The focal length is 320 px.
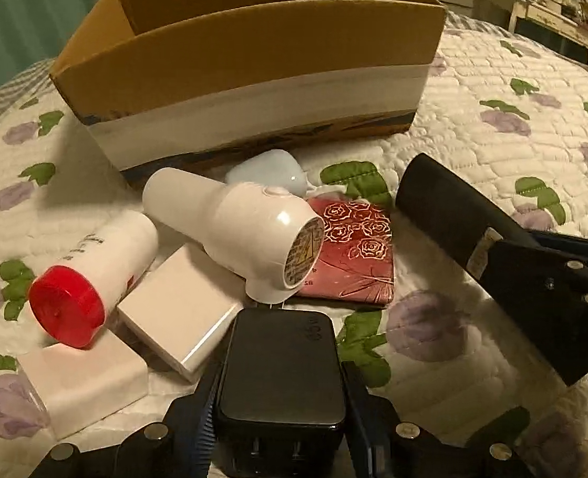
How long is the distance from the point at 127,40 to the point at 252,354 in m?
0.146

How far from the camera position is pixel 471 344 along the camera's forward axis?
0.134 metres

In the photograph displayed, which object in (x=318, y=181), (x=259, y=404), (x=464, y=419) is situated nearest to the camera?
(x=259, y=404)

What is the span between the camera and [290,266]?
13.0cm

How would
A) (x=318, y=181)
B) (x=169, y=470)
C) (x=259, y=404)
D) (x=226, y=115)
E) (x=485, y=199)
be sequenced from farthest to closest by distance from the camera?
1. (x=318, y=181)
2. (x=226, y=115)
3. (x=485, y=199)
4. (x=259, y=404)
5. (x=169, y=470)

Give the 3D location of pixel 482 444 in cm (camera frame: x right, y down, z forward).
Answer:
(8.5, 8.5, 10.2)

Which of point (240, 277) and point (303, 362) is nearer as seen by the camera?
point (303, 362)

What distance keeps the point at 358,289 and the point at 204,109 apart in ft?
0.406

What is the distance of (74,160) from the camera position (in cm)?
21.2

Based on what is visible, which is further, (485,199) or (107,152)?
(107,152)

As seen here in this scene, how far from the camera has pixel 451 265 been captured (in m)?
0.165

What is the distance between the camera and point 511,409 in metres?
0.109

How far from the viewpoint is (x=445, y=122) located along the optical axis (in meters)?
0.228

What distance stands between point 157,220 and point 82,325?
2.98 inches

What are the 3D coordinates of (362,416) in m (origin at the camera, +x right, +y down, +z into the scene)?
(0.020, 0.050, 0.080)

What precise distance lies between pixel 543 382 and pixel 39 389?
0.739 feet

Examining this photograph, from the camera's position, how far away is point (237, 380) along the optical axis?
96 mm

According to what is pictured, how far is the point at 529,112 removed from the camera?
23.6 centimetres

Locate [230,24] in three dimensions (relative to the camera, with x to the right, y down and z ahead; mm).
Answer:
(-27, -100, 123)

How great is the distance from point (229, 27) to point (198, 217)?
9.3 centimetres

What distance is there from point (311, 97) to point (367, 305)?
0.383ft

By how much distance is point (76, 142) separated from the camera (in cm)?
22.6

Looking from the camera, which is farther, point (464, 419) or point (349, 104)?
point (349, 104)
